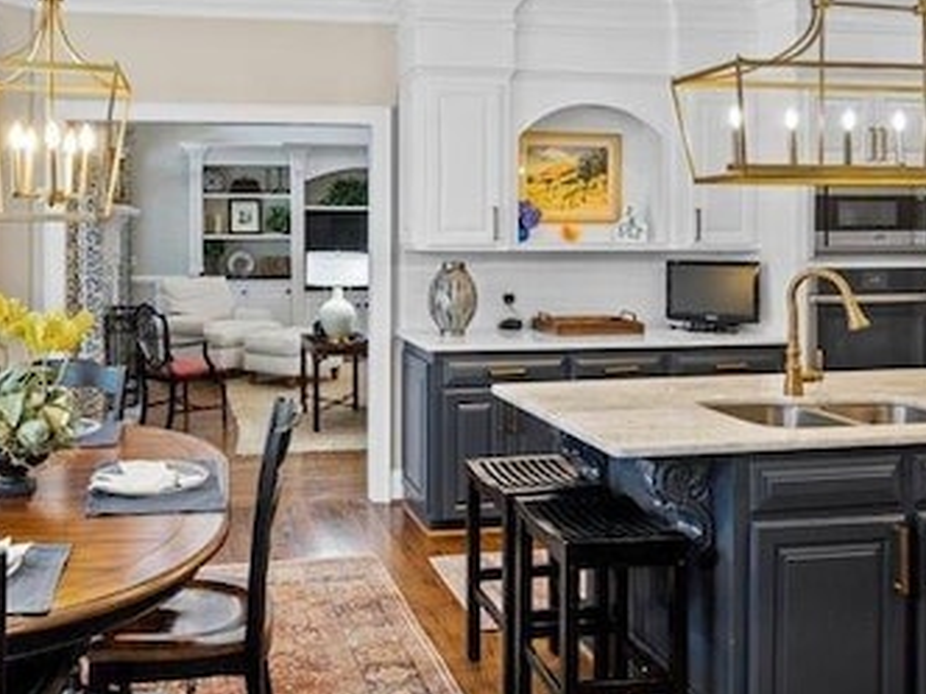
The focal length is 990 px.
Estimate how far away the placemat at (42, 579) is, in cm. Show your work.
Opposite edges: (47, 543), (22, 616)
True size ≈ 14.8 cm
Size in the image = √((47 - 22)² + (616 - 543)²) = 77 px
Depth = focal length × true size / size in the image = 990 × 14.8 / 77 = 190.3 cm
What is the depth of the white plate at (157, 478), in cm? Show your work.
Opposite edges: (90, 477), (209, 477)
True size ≈ 30.7 cm
Size in the image = 209 - 90 = 119 px
Depth = focal length × true size / size in the image = 990 × 30.7 / 119 = 255.4 cm
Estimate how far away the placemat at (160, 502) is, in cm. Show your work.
Opposite edges: (86, 498), (226, 486)
True size ≈ 34.2 cm
Size in the image = √((226 - 86)² + (498 - 486)²) = 141 px
Depth = focal length × true size / size in the image = 990 × 34.2 / 141 = 240.1 cm
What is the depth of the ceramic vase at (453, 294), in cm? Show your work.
Opposite edges: (453, 260), (453, 337)
True size ≈ 38.8 cm
Size in the image = 337 - 260 = 77 px
Depth = focal length × true size / size in the image = 990 × 38.8 / 77 = 498.9 cm
